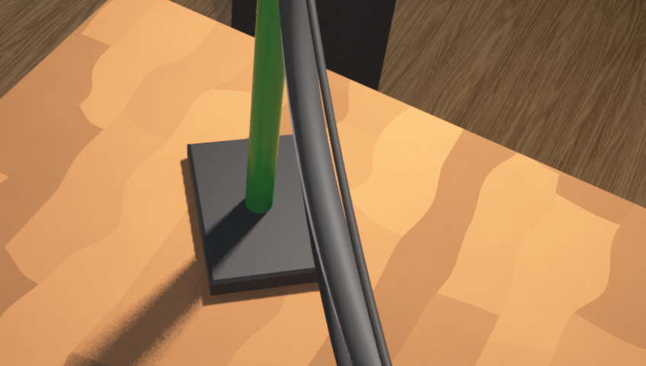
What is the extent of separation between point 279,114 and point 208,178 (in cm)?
9.4

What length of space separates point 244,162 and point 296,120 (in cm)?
19.7

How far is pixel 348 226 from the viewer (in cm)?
34.6

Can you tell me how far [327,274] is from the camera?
368mm

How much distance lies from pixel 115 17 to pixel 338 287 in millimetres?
396

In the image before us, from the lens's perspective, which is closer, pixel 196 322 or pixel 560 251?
pixel 196 322

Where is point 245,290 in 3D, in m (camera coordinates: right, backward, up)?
(-0.045, -0.549, -0.062)

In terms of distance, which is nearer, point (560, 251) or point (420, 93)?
point (560, 251)

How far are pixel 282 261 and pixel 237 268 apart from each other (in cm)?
2.6

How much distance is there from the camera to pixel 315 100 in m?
0.40

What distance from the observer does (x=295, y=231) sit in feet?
1.85

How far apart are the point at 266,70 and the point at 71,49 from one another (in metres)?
0.24

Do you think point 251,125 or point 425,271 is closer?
point 251,125

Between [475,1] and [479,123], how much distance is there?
384mm

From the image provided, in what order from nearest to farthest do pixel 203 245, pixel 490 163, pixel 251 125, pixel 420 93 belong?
pixel 251 125 → pixel 203 245 → pixel 490 163 → pixel 420 93

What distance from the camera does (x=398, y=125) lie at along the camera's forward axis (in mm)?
647

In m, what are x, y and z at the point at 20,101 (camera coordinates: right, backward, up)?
(-0.199, -0.626, 0.053)

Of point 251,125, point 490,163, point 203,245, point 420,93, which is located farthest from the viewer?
point 420,93

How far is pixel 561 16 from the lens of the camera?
7.136ft

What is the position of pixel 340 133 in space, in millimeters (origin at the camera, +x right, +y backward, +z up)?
(11, -636, 33)

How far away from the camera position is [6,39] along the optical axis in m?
1.95

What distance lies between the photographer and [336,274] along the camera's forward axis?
363mm

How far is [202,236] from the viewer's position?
1.830 ft
